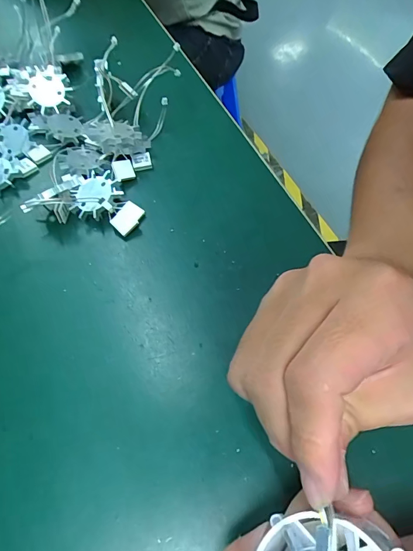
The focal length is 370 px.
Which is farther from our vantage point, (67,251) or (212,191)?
(212,191)

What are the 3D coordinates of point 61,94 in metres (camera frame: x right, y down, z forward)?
(-0.128, -0.159, 0.328)

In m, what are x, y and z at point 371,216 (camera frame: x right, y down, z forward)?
(0.107, -0.038, 0.243)

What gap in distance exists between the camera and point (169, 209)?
29.5 centimetres

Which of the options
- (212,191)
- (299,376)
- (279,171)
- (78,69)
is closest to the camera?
(299,376)

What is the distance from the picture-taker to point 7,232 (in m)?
0.282

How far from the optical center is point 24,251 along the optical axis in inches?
10.97

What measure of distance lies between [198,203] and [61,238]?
10.9cm

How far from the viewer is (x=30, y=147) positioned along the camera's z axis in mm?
320

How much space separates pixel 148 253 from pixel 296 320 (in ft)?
0.520

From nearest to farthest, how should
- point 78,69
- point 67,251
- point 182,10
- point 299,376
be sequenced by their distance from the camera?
point 299,376, point 67,251, point 78,69, point 182,10

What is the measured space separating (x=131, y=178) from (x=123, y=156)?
2.0 centimetres

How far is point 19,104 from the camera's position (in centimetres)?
33.8

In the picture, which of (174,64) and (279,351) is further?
(174,64)

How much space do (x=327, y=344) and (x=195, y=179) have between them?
0.223m

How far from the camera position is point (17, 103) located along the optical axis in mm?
338

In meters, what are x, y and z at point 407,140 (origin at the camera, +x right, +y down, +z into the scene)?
(0.144, -0.096, 0.267)

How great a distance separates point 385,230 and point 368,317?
12.5 centimetres

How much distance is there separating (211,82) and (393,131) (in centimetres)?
60.4

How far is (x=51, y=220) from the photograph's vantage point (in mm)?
290

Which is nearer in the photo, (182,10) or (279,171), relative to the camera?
(182,10)

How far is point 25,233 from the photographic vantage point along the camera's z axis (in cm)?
28.4

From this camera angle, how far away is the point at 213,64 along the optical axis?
29.96 inches
